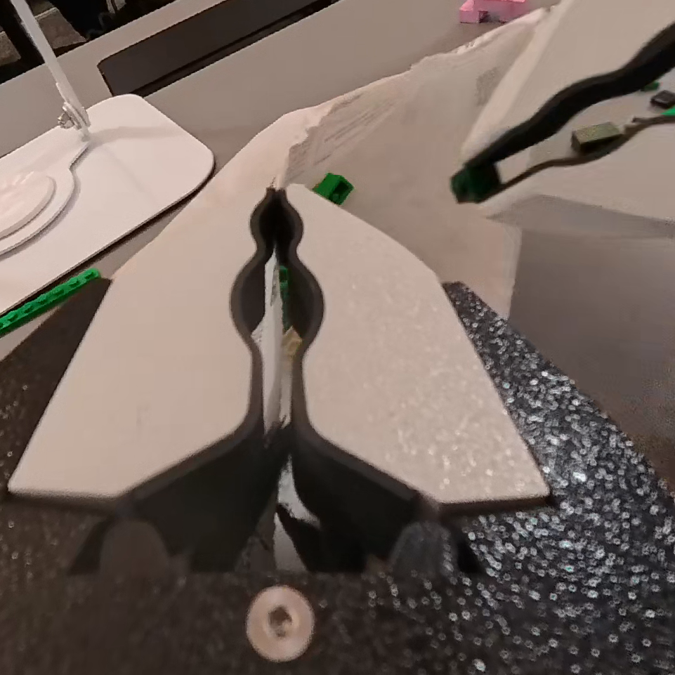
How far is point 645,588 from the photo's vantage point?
66mm

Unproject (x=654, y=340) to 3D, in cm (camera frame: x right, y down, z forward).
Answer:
(9.5, -0.3, 18.8)

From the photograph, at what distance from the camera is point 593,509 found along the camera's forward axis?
0.071 m

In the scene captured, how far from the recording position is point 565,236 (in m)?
0.218

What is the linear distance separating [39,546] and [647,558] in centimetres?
6.3

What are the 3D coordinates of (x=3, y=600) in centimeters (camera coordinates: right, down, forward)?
(-3.3, 2.4, 5.7)

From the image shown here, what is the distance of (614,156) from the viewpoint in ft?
0.393

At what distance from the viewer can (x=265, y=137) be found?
217 millimetres

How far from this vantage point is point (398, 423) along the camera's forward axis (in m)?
0.077

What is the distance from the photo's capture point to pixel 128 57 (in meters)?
0.426

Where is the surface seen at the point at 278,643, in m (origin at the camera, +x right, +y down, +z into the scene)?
(-0.006, 0.027, 0.059)

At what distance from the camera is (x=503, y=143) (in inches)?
5.29

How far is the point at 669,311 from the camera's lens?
7.57 inches
